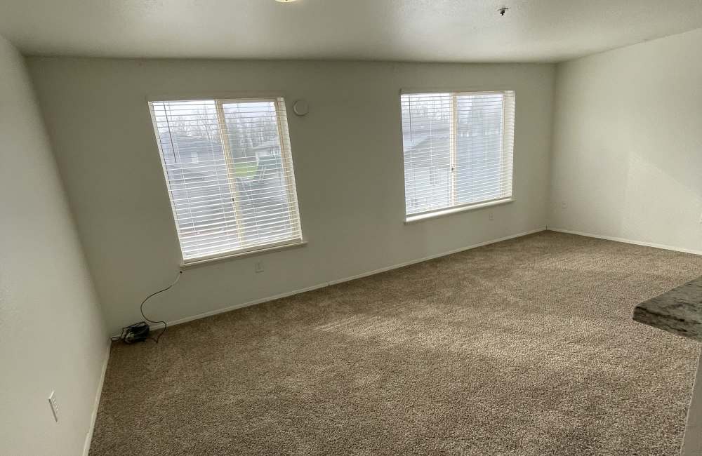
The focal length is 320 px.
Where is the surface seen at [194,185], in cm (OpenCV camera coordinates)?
(-142, -38, 293)

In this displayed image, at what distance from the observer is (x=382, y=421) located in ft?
5.82

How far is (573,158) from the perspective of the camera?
4500 millimetres

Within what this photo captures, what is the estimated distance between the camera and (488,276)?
11.6 feet

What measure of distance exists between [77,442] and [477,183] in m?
4.45

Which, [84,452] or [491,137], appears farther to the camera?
[491,137]

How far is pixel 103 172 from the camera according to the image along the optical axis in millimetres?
2625

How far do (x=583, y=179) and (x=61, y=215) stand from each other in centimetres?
569

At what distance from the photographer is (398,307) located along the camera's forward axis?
3037 mm

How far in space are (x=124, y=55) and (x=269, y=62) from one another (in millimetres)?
1136

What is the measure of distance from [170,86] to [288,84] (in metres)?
1.01

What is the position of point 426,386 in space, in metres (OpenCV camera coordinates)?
(0.47, 0.98, 2.00)

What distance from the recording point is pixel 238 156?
303 cm

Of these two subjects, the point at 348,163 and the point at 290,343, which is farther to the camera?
the point at 348,163

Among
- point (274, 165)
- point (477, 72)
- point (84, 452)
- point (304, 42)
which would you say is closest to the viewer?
point (84, 452)

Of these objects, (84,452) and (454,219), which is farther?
(454,219)

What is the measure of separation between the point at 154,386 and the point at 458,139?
13.0 ft

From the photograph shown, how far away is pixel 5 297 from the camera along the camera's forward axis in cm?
134

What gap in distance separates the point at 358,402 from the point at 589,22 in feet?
10.9

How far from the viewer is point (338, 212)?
354cm

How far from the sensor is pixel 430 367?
7.14 feet

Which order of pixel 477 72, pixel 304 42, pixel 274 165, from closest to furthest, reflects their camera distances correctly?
pixel 304 42 < pixel 274 165 < pixel 477 72

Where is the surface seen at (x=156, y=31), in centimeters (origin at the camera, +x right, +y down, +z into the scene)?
(-122, -124, 204)
